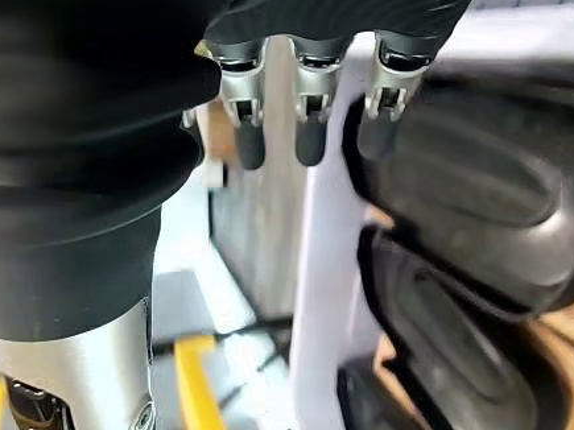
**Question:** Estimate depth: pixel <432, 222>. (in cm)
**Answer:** Its depth is about 38.1 centimetres.

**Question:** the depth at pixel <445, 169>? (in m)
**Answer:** It's roughly 0.359 metres from the lens.

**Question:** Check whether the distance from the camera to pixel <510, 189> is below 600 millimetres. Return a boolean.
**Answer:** true

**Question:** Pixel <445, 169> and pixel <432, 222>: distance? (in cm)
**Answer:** About 5.1 centimetres apart.

